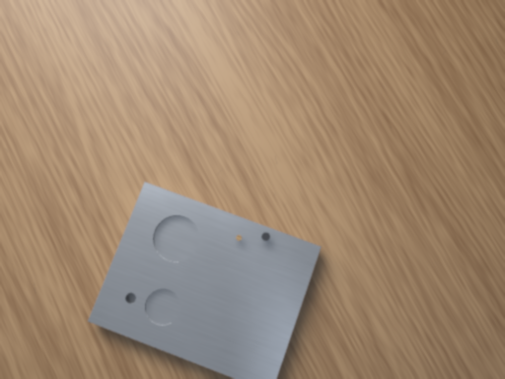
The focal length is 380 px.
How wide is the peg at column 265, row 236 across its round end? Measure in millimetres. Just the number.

9

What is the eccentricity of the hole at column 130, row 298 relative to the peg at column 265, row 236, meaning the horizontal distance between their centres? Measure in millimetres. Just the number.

149

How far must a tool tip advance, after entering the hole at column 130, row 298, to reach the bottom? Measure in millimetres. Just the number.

11

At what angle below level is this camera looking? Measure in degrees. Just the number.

82

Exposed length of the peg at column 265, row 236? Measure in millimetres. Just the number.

8

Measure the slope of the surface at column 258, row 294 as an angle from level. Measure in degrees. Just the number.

0

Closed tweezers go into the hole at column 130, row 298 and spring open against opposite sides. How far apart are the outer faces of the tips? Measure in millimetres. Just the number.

11

